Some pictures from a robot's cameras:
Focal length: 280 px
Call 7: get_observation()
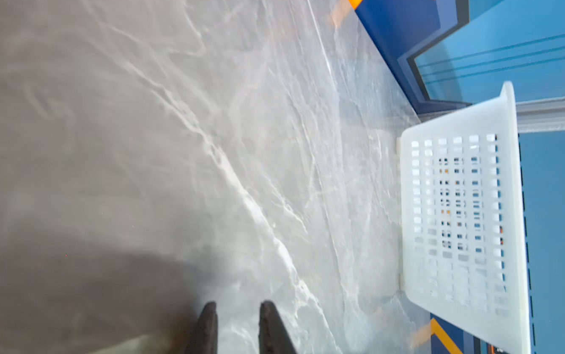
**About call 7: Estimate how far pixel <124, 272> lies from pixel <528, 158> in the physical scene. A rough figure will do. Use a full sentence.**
The vector from pixel <528, 158> to pixel <124, 272> has a length of 0.75 m.

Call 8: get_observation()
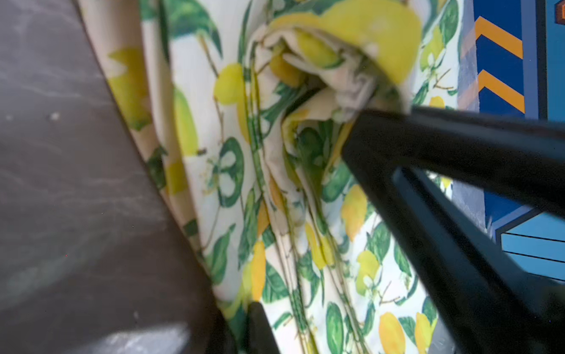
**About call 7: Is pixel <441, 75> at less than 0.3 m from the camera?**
no

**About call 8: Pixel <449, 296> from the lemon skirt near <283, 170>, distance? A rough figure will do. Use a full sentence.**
The distance of pixel <449, 296> from the lemon skirt near <283, 170> is about 0.05 m.

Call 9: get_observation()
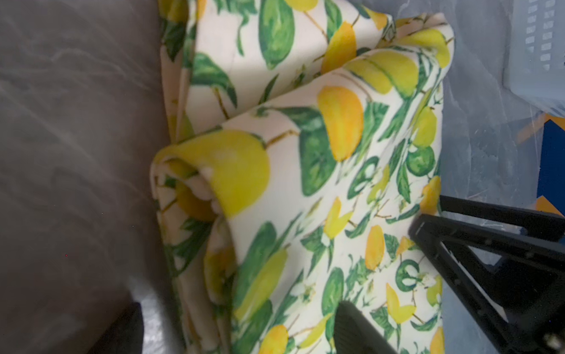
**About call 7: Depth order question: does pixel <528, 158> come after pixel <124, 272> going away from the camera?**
yes

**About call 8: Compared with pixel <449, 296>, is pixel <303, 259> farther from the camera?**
yes

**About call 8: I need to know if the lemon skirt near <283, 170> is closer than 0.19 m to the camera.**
yes

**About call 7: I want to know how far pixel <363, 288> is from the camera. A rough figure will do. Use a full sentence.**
Pixel <363, 288> has a depth from the camera of 0.26 m.

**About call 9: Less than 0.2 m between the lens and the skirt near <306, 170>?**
yes

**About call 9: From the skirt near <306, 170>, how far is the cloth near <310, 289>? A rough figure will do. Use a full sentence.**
The estimated distance from the cloth near <310, 289> to the skirt near <306, 170> is 0.06 m.

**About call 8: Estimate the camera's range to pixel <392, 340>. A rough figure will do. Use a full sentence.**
The depth of pixel <392, 340> is 0.16 m.

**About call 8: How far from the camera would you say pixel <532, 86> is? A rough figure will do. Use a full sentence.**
The range from the camera to pixel <532, 86> is 0.51 m.

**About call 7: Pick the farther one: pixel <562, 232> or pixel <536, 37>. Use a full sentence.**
Of pixel <562, 232> and pixel <536, 37>, the one sitting further away is pixel <562, 232>.

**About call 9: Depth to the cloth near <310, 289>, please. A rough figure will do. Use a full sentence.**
From where the picture was taken, the cloth near <310, 289> is about 0.12 m away.

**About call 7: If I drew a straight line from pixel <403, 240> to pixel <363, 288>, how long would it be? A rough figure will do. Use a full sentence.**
The estimated distance from pixel <363, 288> to pixel <403, 240> is 0.14 m.

